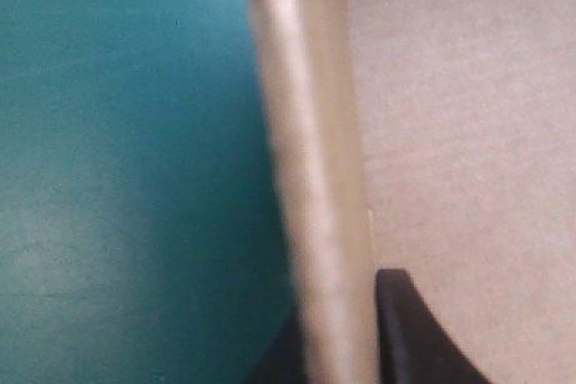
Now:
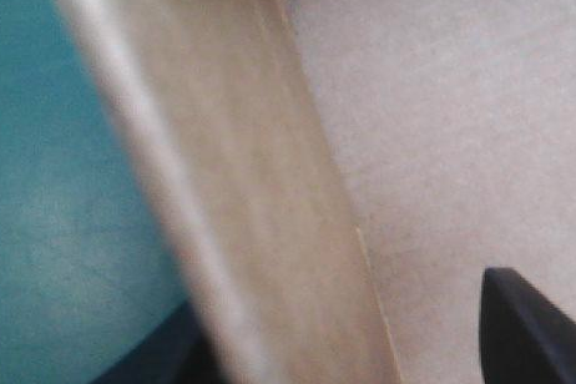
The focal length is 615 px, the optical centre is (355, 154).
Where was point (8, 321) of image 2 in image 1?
[56, 272]
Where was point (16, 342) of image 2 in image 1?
[61, 291]
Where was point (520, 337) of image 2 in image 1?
on the gripper
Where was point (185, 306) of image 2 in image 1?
on the gripper
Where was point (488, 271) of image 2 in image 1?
on the gripper
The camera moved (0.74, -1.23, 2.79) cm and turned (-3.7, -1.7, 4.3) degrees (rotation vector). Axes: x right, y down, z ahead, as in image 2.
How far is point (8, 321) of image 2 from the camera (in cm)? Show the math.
Match in image 1: (56, 272)
Lens distortion: small
Corrected for the turn = (56, 272) rotated by (3.7, 1.7, -4.3) degrees = (89, 251)
Disparity in x = 89 - 8 = 81 px
Pixels from centre = 89 - 355 = -266 px
Depth = (focal length * move right - pixels from centre * move ahead) / disparity = (615 * 0.74 - (-266) * 2.79) / 81 = (455.1 - (-742.14)) / 81 = 1197.24 / 81 = 14.8 cm
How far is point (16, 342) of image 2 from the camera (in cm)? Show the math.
Match in image 1: (61, 291)
Lens distortion: small
Corrected for the turn = (61, 291) rotated by (3.7, 1.7, -4.3) degrees = (96, 269)
Disparity in x = 96 - 16 = 80 px
Pixels from centre = 96 - 355 = -259 px
Depth = (focal length * move right - pixels from centre * move ahead) / disparity = (615 * 0.74 - (-259) * 2.79) / 80 = (455.1 - (-722.61)) / 80 = 1177.71 / 80 = 14.7 cm
